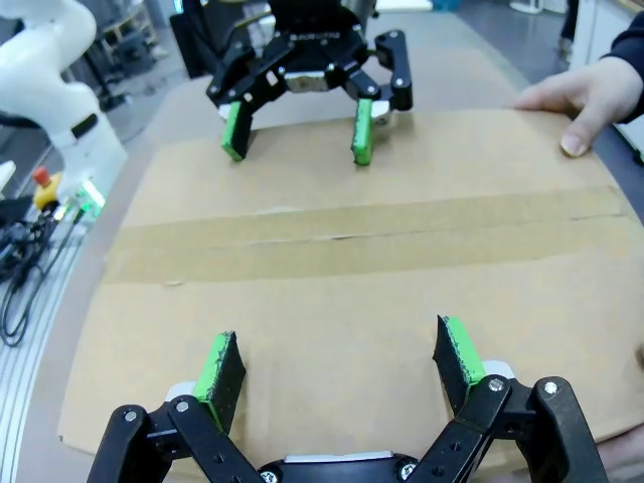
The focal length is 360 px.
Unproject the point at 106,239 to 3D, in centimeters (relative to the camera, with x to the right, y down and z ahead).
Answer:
(-25.8, -0.7, 39.1)

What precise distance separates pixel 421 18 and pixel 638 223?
3.528m

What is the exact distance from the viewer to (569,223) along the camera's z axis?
0.172 m

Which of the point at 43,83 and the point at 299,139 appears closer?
the point at 299,139

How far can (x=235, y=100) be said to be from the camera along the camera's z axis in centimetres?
24.8

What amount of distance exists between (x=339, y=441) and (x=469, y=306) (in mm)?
80

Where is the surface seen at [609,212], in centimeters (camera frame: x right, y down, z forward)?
(17.3, -2.0, 17.2)

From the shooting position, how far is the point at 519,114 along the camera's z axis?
0.826 feet

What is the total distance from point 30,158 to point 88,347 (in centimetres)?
312.9

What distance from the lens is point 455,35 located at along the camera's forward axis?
8.345 feet

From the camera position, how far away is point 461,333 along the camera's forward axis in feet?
0.394

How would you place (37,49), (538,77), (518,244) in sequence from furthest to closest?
(538,77), (37,49), (518,244)

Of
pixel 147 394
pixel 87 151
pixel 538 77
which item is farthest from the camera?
pixel 538 77

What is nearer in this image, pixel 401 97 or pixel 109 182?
pixel 401 97

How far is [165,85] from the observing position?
101.82 inches

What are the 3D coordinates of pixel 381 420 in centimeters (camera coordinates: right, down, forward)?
(2.3, 6.6, 12.7)

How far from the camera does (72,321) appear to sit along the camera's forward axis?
31.9cm

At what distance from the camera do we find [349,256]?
18.0 cm

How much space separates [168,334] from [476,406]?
0.139 m

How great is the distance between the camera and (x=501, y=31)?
261.3cm

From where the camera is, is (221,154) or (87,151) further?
(87,151)

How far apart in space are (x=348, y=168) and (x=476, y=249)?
0.097 m

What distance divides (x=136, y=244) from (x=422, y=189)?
0.175m
